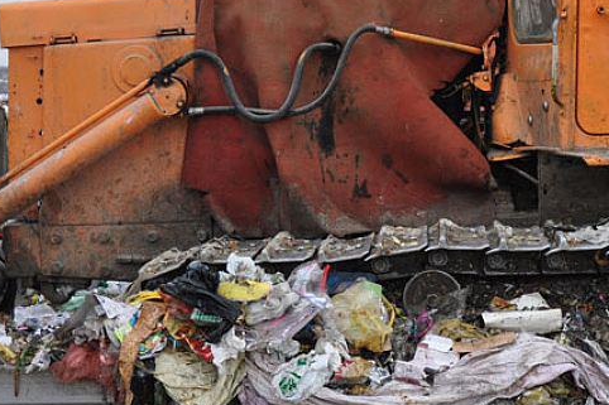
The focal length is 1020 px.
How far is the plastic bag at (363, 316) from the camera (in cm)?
371.3
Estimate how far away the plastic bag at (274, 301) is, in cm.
361.5
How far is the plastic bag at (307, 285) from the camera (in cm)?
370.1
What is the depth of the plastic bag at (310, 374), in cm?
357.8
